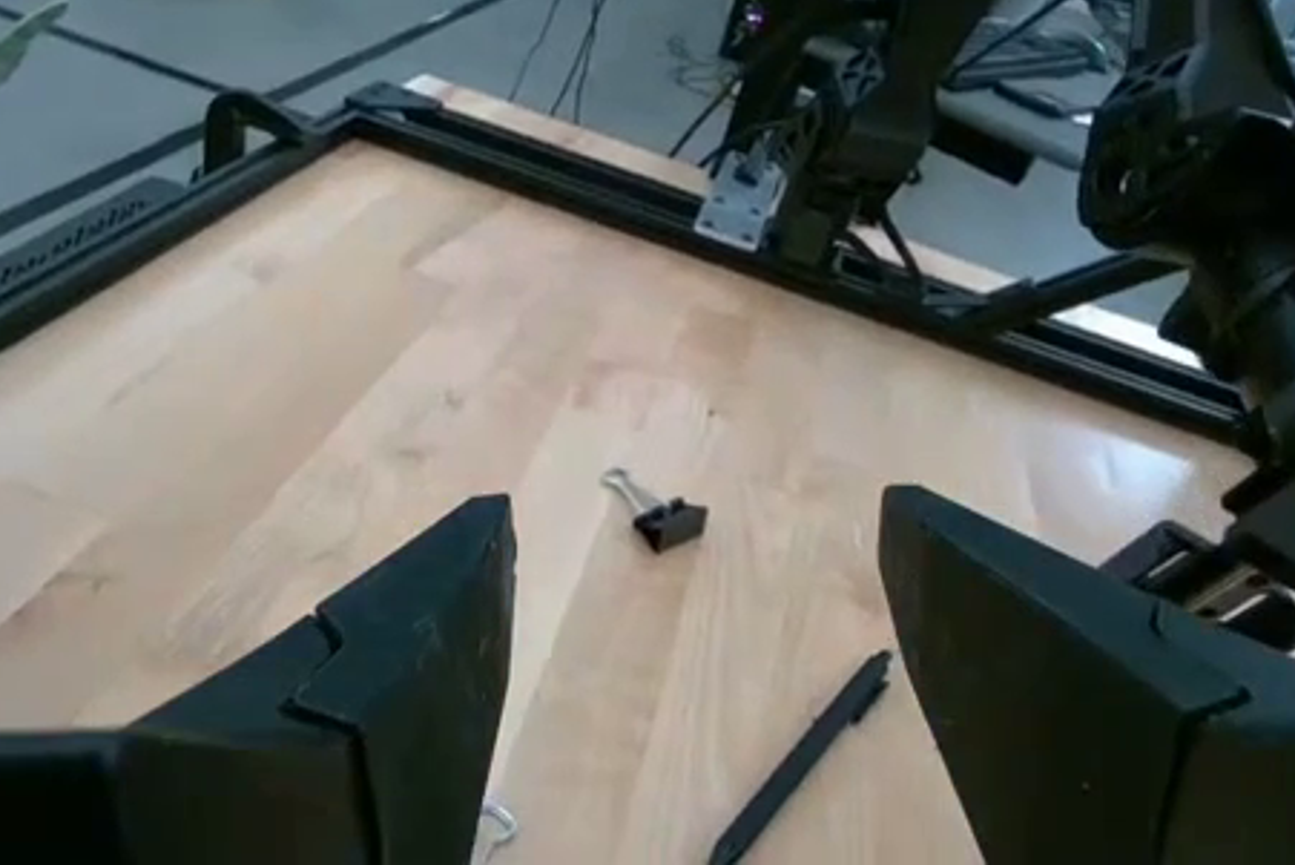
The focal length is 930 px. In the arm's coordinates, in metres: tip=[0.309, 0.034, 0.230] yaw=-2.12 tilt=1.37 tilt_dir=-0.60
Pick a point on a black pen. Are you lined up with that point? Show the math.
Black pen: at (799, 751)
Spot straight below the gripper: below the picture
Error right in the picture: about 0.127 m
Error up in the picture: about 0.145 m
Picture right, in the arm's axes = (cos(yaw), sin(yaw)) = (cos(-2.12), sin(-2.12)) = (-0.522, -0.853)
Picture up, in the arm's axes = (-sin(yaw), cos(yaw)) = (0.853, -0.522)
Move = error right * picture right + error up * picture up = 0.127 * (-0.522, -0.853) + 0.145 * (0.853, -0.522) = (0.057, -0.184) m
New position = tip + move = (0.309, 0.034) + (0.057, -0.184) = (0.366, -0.150) m
Length of the move = sqrt(0.057^2 + (-0.184)^2) = 0.193 m
Lined up (within 0.02 m)? 0.193 >= 0.02, so no
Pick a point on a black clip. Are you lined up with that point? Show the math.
Black clip: at (664, 518)
Spot straight below the gripper: below the picture
Error right in the picture: about 0.075 m
Error up in the picture: about 0.257 m
Picture right, in the arm's axes = (cos(yaw), sin(yaw)) = (cos(-2.12), sin(-2.12)) = (-0.522, -0.853)
Picture up, in the arm's axes = (-sin(yaw), cos(yaw)) = (0.853, -0.522)
Move = error right * picture right + error up * picture up = 0.075 * (-0.522, -0.853) + 0.257 * (0.853, -0.522) = (0.180, -0.198) m
New position = tip + move = (0.309, 0.034) + (0.180, -0.198) = (0.489, -0.164) m
Length of the move = sqrt(0.180^2 + (-0.198)^2) = 0.268 m
Lined up (within 0.02 m)? 0.268 >= 0.02, so no
